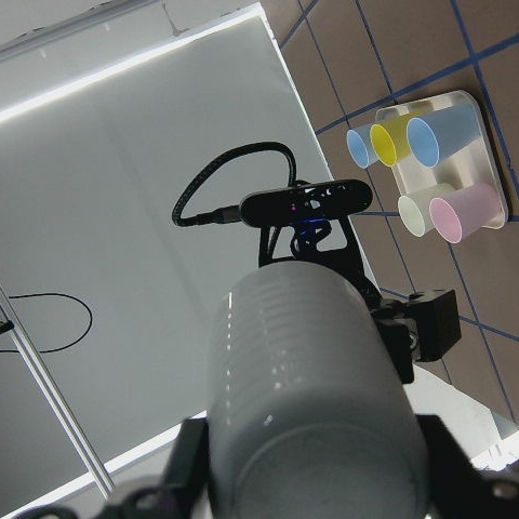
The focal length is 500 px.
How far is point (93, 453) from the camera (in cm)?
133.9
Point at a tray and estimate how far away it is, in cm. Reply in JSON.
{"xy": [471, 167], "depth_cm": 79.0}
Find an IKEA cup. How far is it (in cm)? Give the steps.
Location: (387, 134)
Opposite edges: (394, 118), (405, 155)
Size in pixels = sqrt((405 - 394)**2 + (155 - 118)**2) = 39 px
True size ~ 6.4 cm
Depth = focal length * true size / size in pixels = 500 * 6.4 / 39 = 82.1 cm
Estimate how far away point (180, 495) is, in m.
0.11
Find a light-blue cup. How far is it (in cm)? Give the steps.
Location: (436, 134)
Opposite edges: (411, 146), (476, 125)
Size in pixels = sqrt((476 - 411)**2 + (146 - 125)**2) = 68 px
True size ~ 9.7 cm
Depth = focal length * true size / size in pixels = 500 * 9.7 / 68 = 71.3 cm
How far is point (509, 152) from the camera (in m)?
0.70
